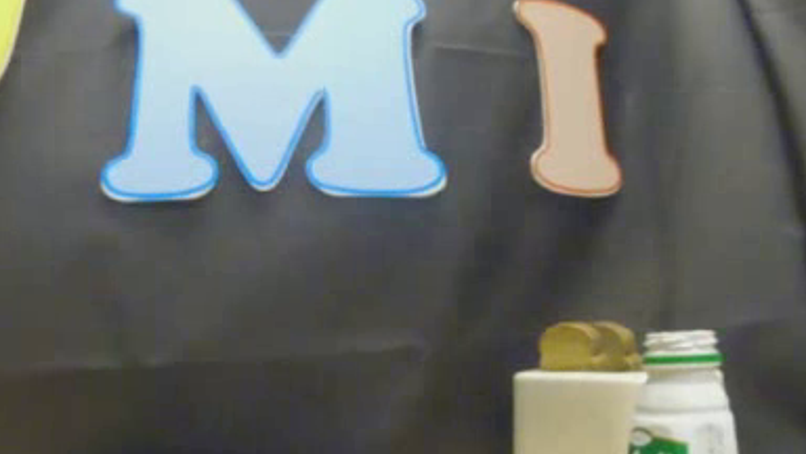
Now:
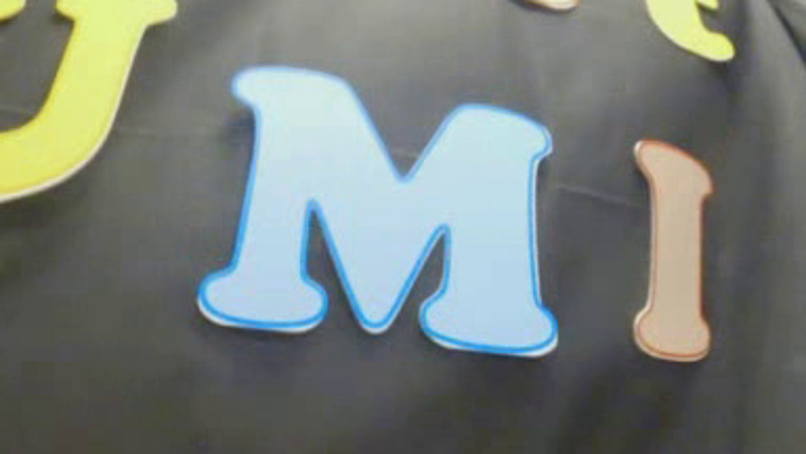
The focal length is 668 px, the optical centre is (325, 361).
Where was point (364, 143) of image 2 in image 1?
[240, 31]
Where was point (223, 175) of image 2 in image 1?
[116, 78]
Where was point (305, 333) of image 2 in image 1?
[200, 198]
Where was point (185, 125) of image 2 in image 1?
[79, 42]
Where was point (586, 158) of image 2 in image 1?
[464, 19]
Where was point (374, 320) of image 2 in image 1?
[263, 179]
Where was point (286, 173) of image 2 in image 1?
[169, 66]
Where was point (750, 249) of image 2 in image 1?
[657, 91]
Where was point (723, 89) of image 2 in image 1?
out of view
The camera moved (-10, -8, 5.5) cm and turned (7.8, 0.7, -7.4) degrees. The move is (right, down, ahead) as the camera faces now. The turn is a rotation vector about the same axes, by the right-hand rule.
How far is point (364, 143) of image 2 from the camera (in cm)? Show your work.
Same point in image 1: (240, 31)
Lens distortion: too large to triangulate
Depth: about 70.3 cm
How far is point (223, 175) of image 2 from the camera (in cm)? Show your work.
Same point in image 1: (116, 78)
Lens distortion: too large to triangulate
Depth: about 66.5 cm
